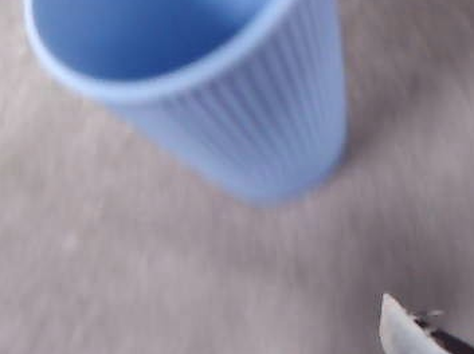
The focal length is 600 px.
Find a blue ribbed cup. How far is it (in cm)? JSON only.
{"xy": [179, 3], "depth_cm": 20.7}
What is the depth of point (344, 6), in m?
0.251
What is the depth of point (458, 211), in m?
0.205
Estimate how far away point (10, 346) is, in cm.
25.7
